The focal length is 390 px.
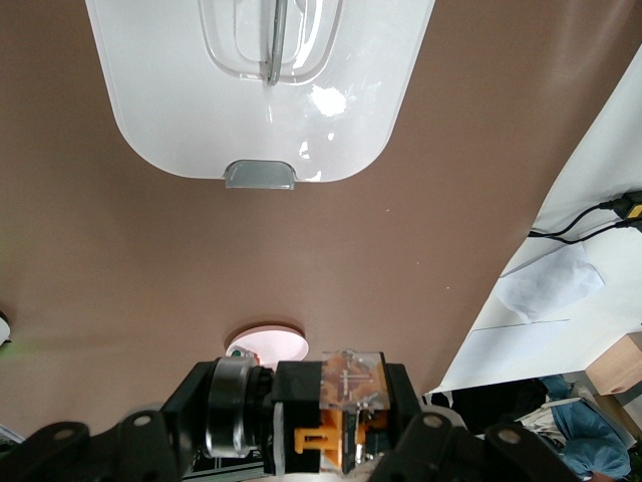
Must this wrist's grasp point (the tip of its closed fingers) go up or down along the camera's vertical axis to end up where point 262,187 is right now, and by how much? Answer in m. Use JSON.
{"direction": "up", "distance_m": 0.116}

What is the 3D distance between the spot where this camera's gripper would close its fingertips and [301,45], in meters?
0.245

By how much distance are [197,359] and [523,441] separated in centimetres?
86.9

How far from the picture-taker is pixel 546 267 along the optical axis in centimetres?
84.2

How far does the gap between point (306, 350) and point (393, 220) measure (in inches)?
15.65

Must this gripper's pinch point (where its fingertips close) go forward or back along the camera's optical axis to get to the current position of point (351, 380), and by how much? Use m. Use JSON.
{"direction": "back", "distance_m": 0.029}

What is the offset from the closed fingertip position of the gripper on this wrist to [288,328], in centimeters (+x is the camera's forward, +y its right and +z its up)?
(65.9, -6.6, -11.4)

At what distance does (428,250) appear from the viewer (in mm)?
727

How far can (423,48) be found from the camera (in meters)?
0.455

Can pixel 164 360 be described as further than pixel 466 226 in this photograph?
Yes

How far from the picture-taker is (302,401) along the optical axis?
125 millimetres

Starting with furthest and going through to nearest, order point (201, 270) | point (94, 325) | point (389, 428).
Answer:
point (94, 325) > point (201, 270) > point (389, 428)

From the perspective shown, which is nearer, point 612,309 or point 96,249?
point 96,249

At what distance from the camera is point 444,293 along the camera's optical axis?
844 mm

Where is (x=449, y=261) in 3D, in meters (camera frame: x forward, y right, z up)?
(0.762, 0.246, -0.032)

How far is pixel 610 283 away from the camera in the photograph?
37.46 inches

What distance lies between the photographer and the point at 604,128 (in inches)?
23.19

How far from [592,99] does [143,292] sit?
0.764m

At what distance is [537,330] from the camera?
1.071 m

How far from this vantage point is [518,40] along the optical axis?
0.464 metres

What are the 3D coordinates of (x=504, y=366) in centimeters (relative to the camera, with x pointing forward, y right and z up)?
(122.4, 57.0, -38.2)

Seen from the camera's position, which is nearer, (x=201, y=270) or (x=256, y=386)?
(x=256, y=386)

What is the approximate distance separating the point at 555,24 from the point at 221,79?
1.349ft

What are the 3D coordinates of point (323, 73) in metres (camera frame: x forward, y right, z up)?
(0.306, -0.001, 0.135)

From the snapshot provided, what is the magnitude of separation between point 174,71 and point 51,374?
2.677 ft

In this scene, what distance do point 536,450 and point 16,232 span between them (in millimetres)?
667

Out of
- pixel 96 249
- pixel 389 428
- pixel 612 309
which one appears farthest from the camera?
pixel 612 309
